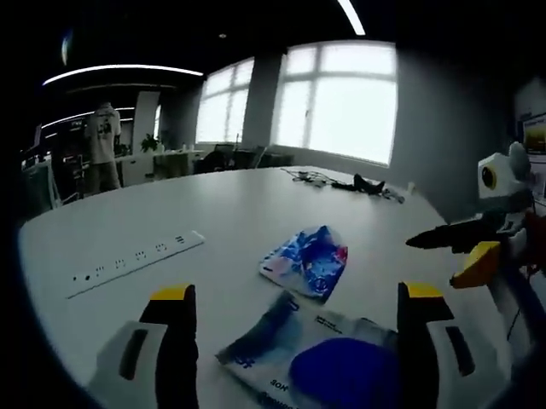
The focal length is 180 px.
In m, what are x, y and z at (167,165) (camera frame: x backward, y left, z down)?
(-2.833, 2.384, -0.866)

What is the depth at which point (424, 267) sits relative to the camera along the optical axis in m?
0.273

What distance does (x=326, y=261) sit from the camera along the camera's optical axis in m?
0.265

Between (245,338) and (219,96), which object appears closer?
(245,338)

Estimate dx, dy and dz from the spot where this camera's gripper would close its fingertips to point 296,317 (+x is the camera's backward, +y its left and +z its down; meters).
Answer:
(-0.033, -0.008, 0.056)

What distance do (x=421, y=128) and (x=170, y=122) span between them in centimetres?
609.0

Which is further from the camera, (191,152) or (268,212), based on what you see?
(191,152)

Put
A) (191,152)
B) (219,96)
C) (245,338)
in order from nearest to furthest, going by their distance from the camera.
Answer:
(245,338), (191,152), (219,96)

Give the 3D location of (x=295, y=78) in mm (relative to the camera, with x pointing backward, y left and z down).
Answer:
(-2180, -72, -1966)

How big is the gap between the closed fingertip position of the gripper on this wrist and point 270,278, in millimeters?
110

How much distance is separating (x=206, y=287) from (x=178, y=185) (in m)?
0.568

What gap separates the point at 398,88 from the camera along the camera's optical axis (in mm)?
1482

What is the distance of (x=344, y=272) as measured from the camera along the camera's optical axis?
26.0 cm

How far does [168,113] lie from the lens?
4.145m

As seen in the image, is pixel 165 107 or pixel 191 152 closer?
pixel 191 152

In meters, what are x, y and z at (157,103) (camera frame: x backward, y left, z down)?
(-3.348, 3.742, -3.001)

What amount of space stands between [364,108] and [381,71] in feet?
2.031

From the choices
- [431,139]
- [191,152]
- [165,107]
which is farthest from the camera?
[165,107]

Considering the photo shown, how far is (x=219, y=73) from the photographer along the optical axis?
289.6 centimetres

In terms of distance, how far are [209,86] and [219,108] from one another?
853 millimetres

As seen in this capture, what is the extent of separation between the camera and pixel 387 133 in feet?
5.822

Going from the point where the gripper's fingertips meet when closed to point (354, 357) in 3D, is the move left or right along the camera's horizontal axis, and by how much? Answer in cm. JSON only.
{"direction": "right", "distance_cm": 5.9}

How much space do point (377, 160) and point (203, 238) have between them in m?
2.131

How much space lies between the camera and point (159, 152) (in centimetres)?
239.1

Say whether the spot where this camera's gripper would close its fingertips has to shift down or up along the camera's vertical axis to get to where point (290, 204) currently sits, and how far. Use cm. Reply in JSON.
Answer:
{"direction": "up", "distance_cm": 6.7}

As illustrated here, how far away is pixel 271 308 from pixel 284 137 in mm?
2647

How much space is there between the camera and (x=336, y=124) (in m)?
2.085
